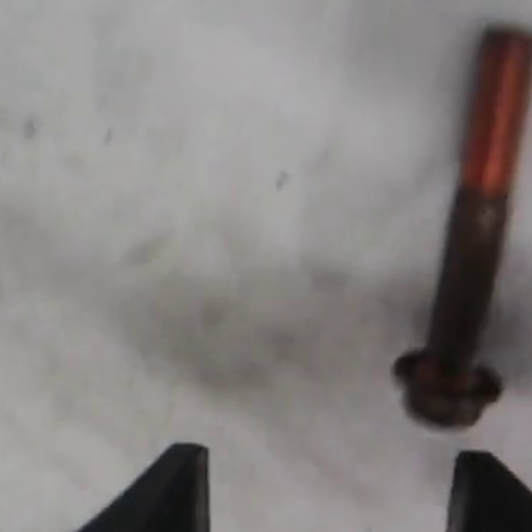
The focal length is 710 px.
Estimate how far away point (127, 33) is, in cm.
14.6
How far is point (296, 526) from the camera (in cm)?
18.7
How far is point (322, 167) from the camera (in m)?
0.14
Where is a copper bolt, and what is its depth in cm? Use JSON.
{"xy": [450, 388], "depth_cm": 13.5}
